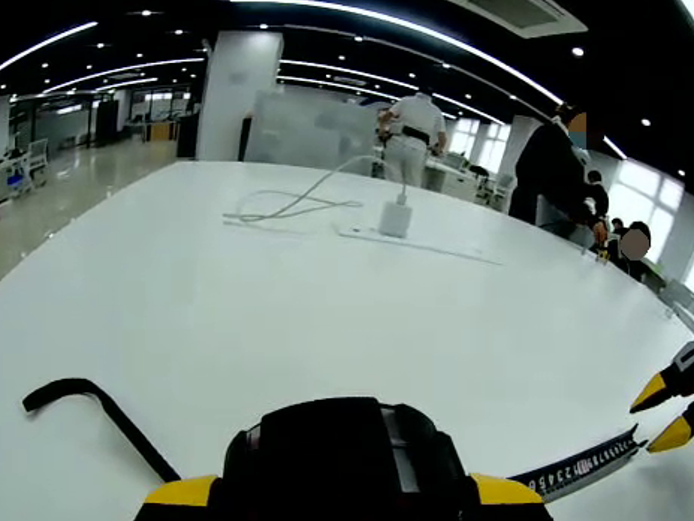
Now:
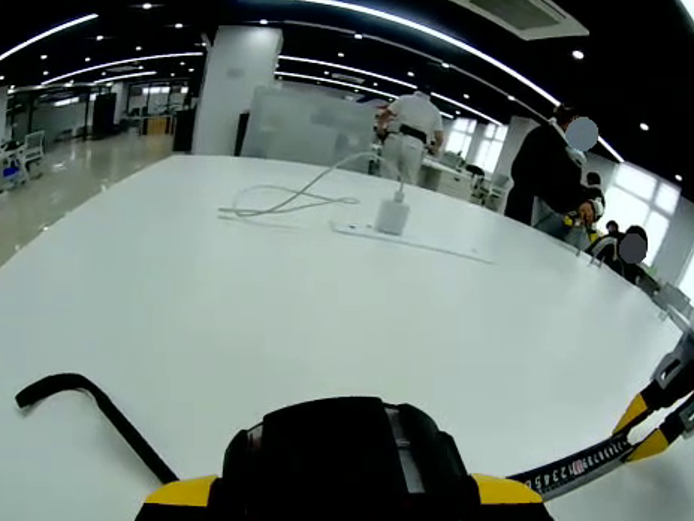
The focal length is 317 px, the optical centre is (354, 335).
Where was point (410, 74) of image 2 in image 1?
[411, 75]
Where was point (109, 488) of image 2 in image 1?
[112, 490]
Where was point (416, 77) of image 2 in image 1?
[417, 78]
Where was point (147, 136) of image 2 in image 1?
[150, 143]
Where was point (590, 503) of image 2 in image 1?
[596, 503]
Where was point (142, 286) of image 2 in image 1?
[147, 291]
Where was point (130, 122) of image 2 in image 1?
[134, 128]
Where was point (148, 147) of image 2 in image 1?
[152, 153]
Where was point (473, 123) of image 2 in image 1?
[476, 123]
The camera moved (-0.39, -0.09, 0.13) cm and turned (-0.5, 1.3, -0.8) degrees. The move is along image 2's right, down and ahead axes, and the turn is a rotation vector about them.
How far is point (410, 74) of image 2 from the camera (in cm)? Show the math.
Same point in image 1: (411, 75)
Lens distortion: too large to triangulate
Depth by eye ≈ 435.0 cm
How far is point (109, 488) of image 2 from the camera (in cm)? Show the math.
Same point in image 1: (112, 490)
Lens distortion: too large to triangulate
Depth by eye ≈ 11.0 cm
